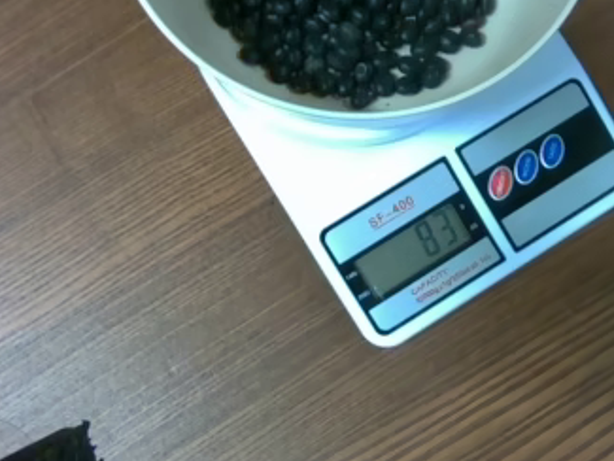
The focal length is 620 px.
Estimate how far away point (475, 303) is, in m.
0.30
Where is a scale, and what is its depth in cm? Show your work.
Position in the image: (429, 210)
Edges: (292, 218), (569, 49)
Size in pixels = √((569 - 292)² + (218 - 49)²) = 324 px
Real size ≈ 15.0 cm
Distance from the camera = focal length × real size / size in pixels = 620 × 15.0 / 324 = 28.7 cm
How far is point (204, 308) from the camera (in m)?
0.29
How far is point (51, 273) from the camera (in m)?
0.29
